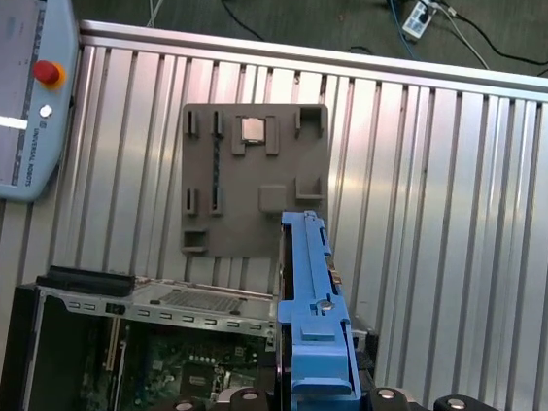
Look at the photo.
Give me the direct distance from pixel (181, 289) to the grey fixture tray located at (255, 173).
18.7 cm
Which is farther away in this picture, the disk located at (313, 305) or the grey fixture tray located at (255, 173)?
The grey fixture tray
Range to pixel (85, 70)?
57.8 cm
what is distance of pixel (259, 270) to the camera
54.8 cm
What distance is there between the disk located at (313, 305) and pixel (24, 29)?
60.9 cm
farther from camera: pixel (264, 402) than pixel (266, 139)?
No
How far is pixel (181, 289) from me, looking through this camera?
48.0 cm
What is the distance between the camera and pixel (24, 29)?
55.0 cm
